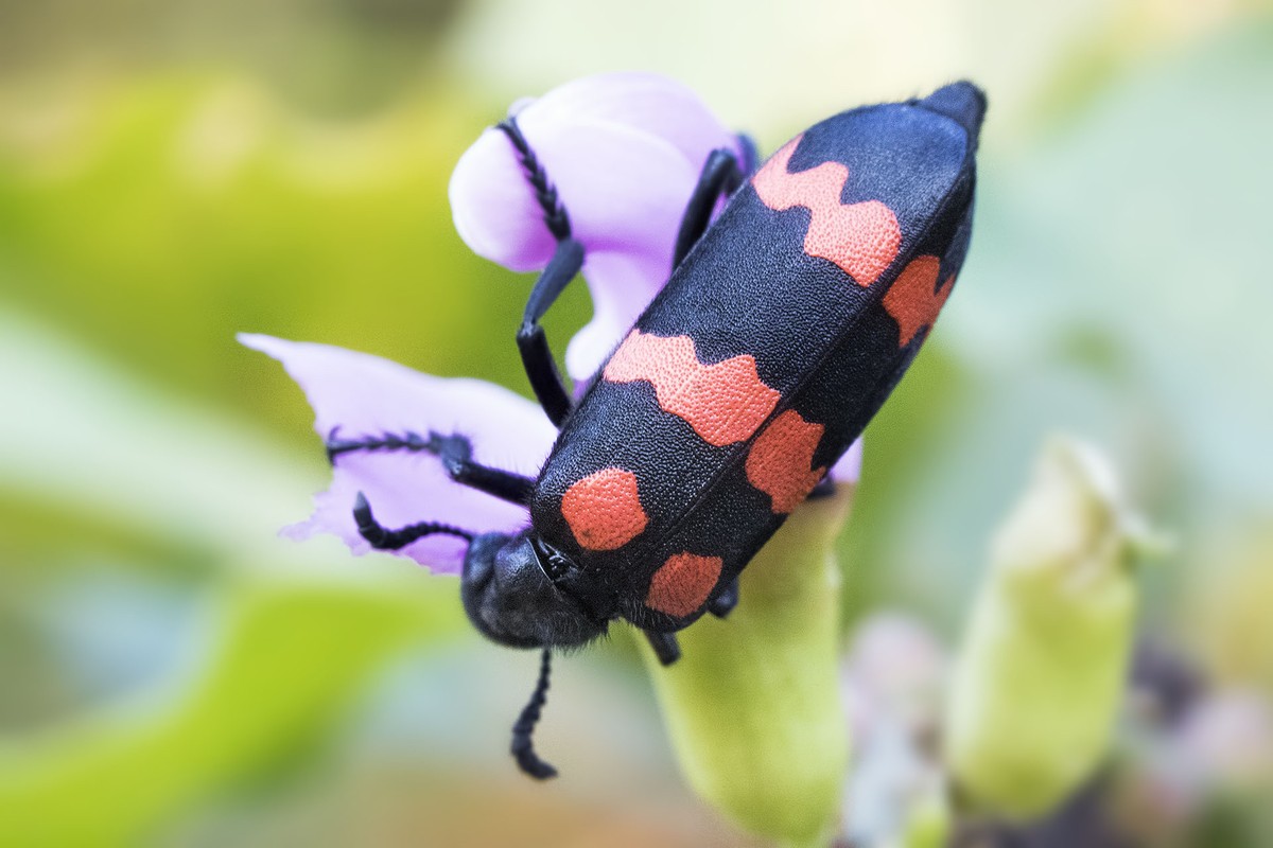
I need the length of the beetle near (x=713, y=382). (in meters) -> 0.026 m
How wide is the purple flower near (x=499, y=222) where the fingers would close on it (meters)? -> 0.019 m
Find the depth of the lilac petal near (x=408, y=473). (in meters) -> 0.077 m
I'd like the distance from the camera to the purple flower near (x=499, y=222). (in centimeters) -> 7.4 cm
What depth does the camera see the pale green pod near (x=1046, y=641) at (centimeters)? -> 8.3 cm
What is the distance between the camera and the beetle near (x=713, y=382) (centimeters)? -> 7.6 cm
